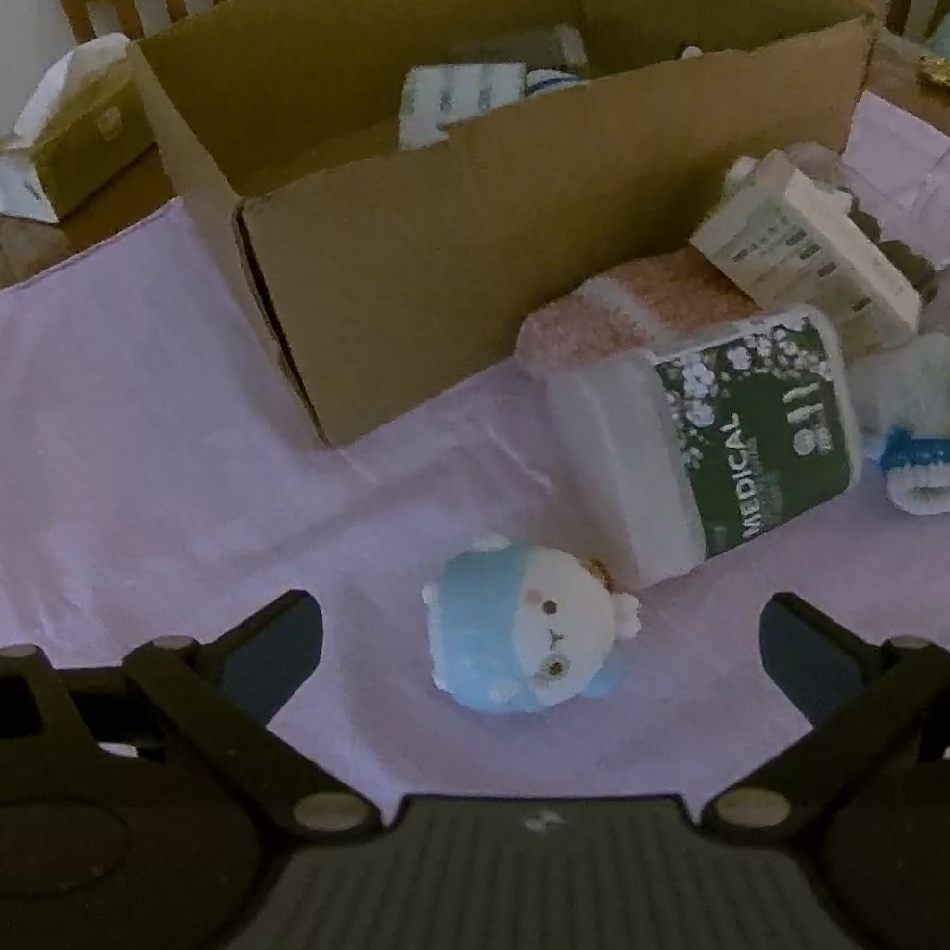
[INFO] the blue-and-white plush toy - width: 5.4 cm
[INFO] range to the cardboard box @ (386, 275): 20.6 cm
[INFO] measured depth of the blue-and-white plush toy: 16.3 cm
